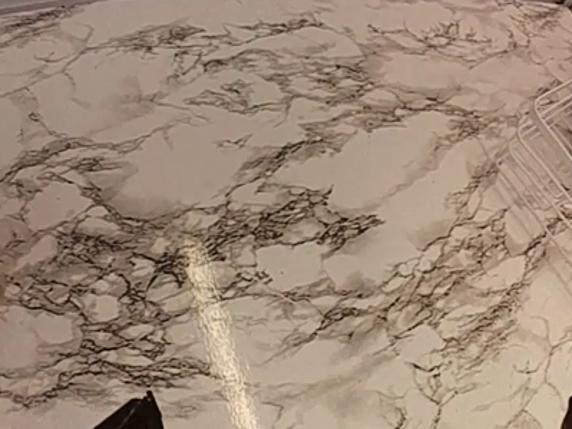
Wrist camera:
measured depth of the point at column 420, row 388:
38.0 centimeters.
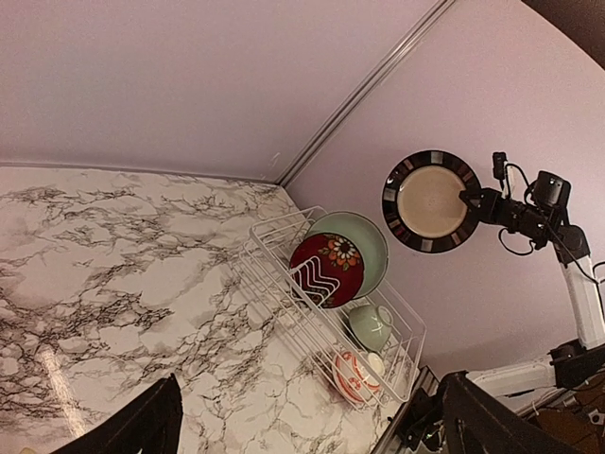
measured depth of the point at column 279, row 53:
60.8 centimeters.
